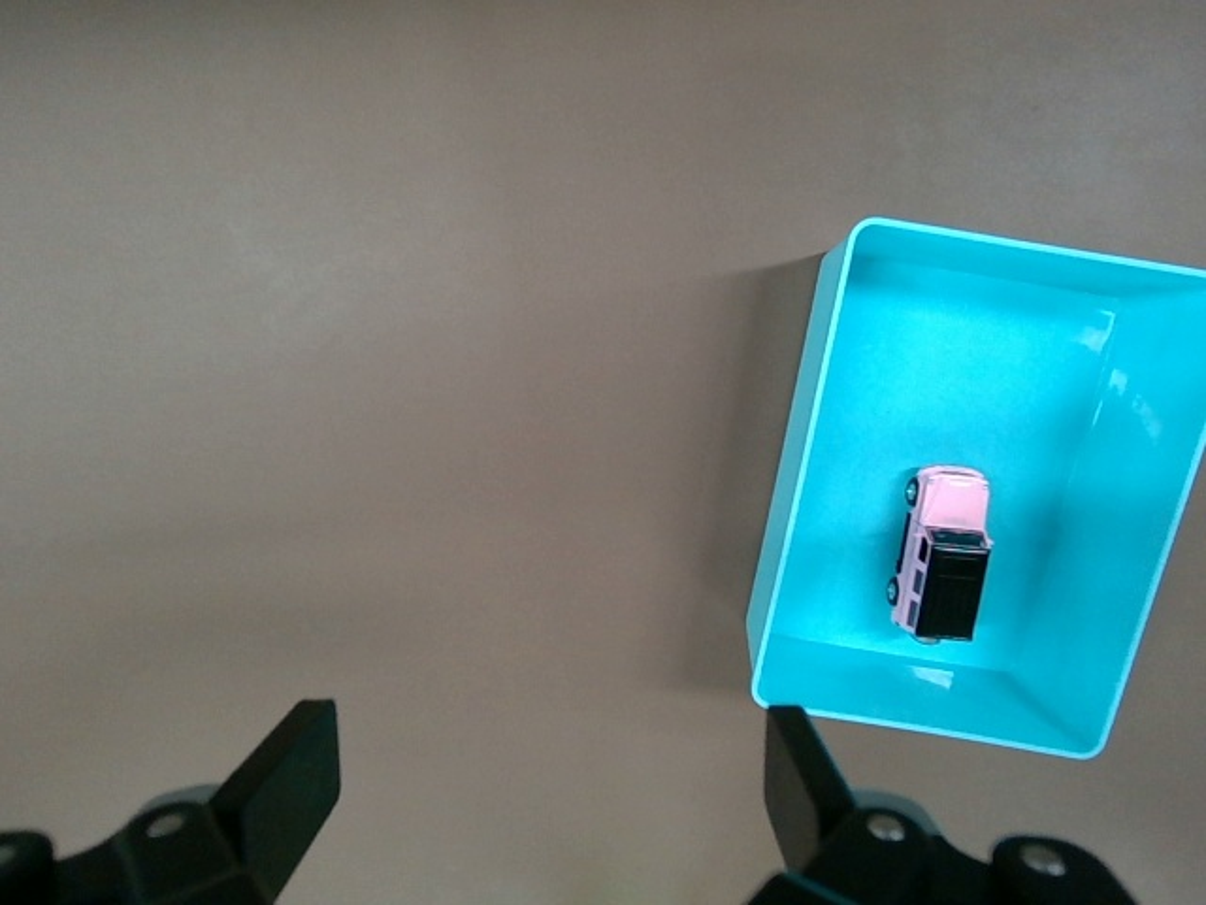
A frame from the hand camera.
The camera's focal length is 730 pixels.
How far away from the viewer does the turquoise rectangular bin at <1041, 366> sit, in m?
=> It's 0.53 m away.
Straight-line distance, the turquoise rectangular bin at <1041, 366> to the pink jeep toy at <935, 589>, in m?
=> About 0.18 m, straight-line.
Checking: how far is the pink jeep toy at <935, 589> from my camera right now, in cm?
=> 51 cm.
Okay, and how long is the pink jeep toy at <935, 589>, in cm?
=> Approximately 13 cm.
